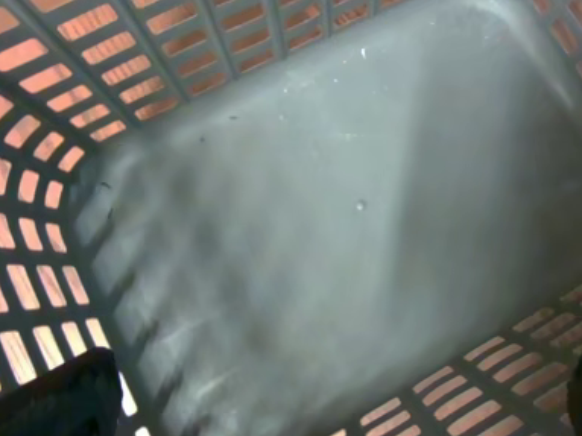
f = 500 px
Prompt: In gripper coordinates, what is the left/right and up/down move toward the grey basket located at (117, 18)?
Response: 10.4 cm left, 4.8 cm up

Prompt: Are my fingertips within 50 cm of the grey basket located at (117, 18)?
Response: Yes

